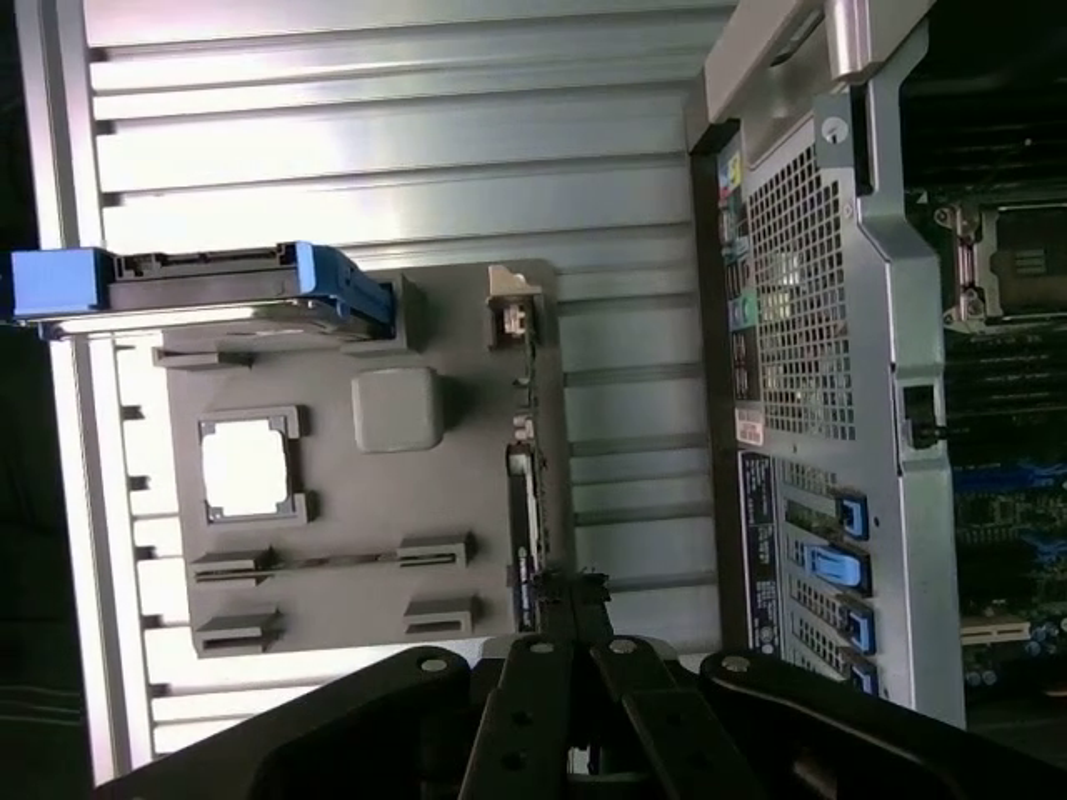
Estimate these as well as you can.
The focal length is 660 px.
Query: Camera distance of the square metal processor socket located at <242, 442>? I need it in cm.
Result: 34.6cm
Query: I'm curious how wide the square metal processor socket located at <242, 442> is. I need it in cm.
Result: 4.6cm
